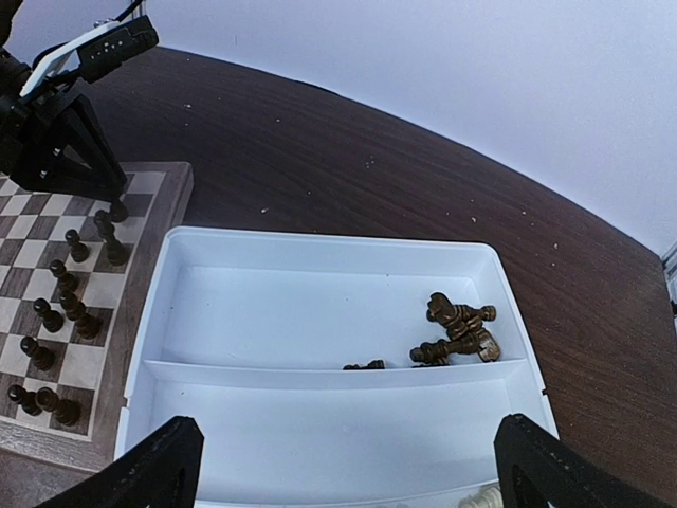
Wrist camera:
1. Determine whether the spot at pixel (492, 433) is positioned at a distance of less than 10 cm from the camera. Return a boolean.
false
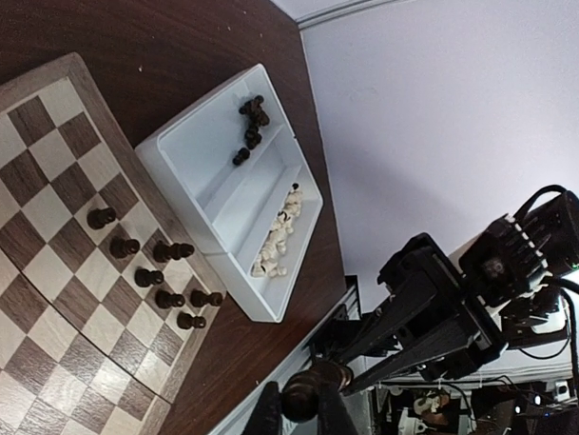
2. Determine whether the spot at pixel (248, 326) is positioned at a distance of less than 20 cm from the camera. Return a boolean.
false
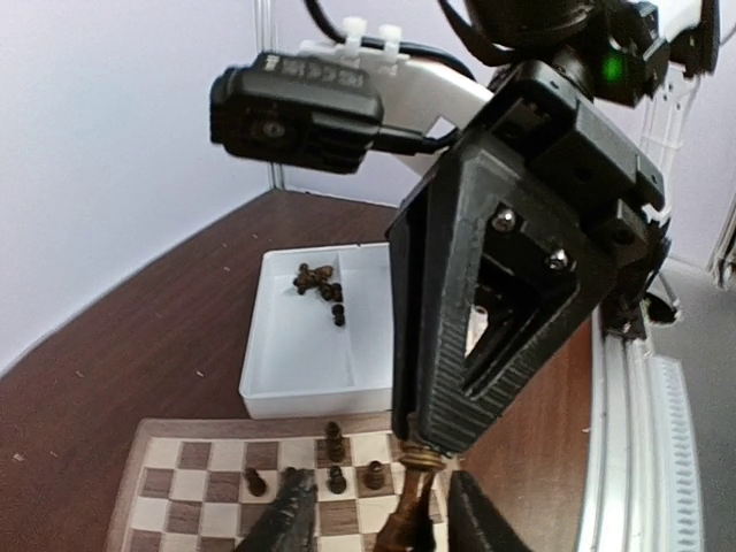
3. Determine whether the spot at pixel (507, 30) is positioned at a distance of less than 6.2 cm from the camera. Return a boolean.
false
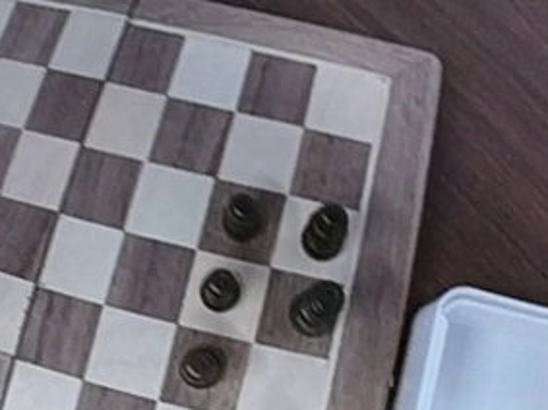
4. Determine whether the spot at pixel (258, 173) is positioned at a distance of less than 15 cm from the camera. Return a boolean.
false
